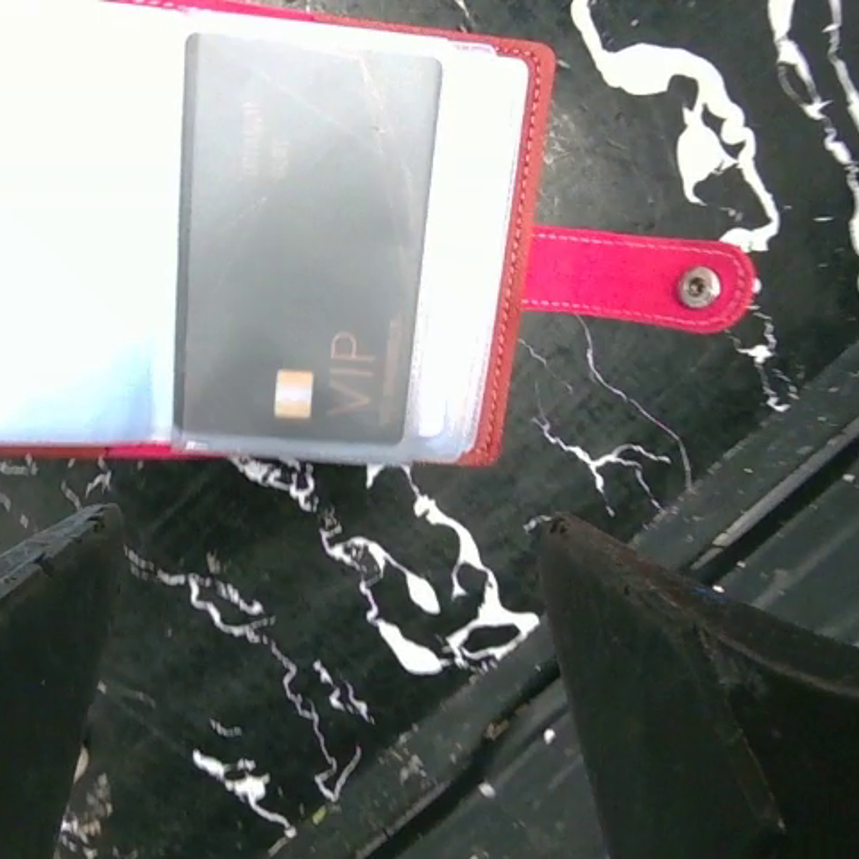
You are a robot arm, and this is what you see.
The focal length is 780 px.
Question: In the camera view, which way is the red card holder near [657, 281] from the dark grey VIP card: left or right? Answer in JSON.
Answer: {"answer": "right"}

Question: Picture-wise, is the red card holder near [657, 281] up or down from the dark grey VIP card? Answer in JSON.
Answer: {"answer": "down"}

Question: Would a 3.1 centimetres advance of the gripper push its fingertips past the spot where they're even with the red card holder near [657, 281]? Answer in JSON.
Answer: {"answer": false}

